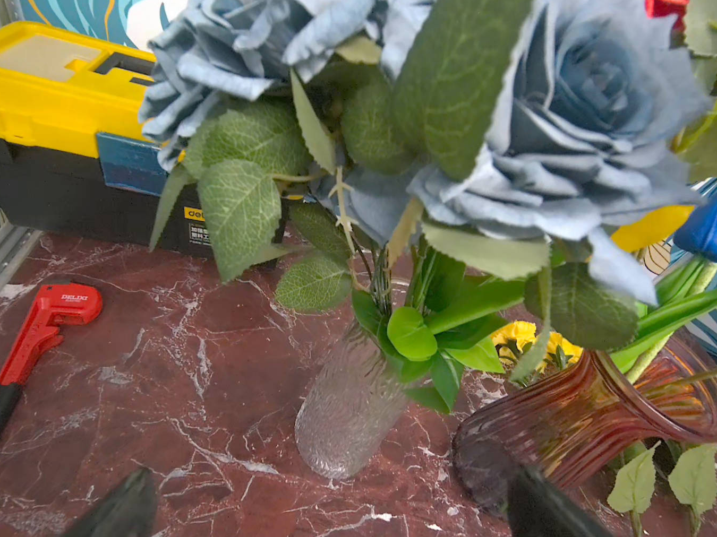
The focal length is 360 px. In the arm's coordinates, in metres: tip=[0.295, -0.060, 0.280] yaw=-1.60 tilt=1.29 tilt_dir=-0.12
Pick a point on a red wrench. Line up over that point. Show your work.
Red wrench: pixel (43, 325)
Where the gripper would land: below the image
Offset right in the image: about -0.220 m
Offset up in the image: about 0.192 m
Image right, in the arm's axes = (cos(yaw), sin(yaw)) = (cos(-1.60), sin(-1.60)) = (-0.029, -1.000)
Image up, in the arm's axes = (-sin(yaw), cos(yaw)) = (1.000, -0.029)
Move = offset right * image right + offset up * image up = -0.220 * (-0.029, -1.000) + 0.192 * (1.000, -0.029) = (0.198, 0.214) m
Target = tip + move = (0.295, -0.060) + (0.198, 0.214) = (0.493, 0.154) m
Distance to move = sqrt(0.198^2 + 0.214^2) = 0.292 m
Lined up before the move (within 0.02 m)? 0.292 >= 0.02, so no
